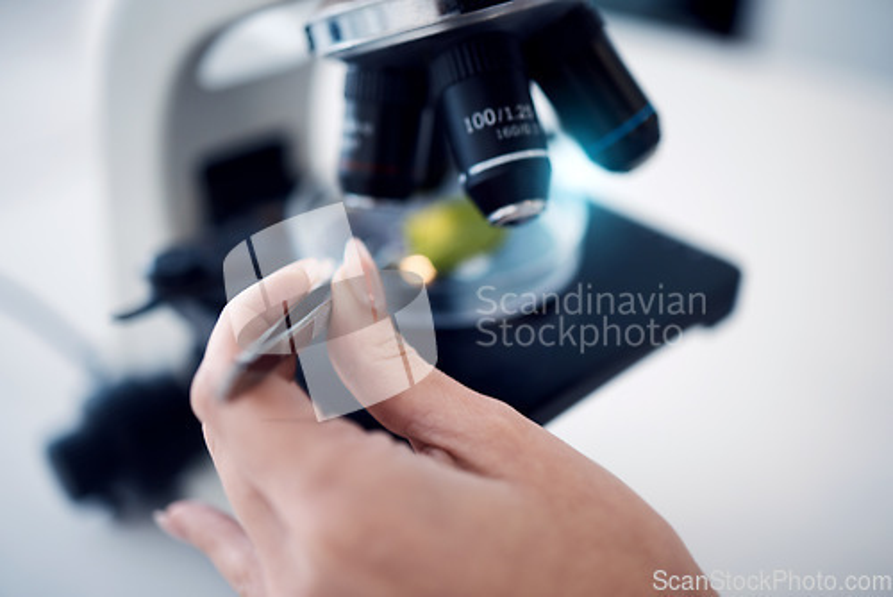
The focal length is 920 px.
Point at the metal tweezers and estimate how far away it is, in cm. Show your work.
Position in the image: (279, 338)
Edges: (218, 397), (331, 294)
Size in the image = √((331 − 218)² + (397 − 294)²) = 153 px
Actual size ≈ 3.8 cm
Distance from the camera = focal length × actual size ÷ size in the image = 920 × 3.8 ÷ 153 = 22.8 cm
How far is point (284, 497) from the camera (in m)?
0.222
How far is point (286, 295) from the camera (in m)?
0.245
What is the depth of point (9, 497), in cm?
34.1
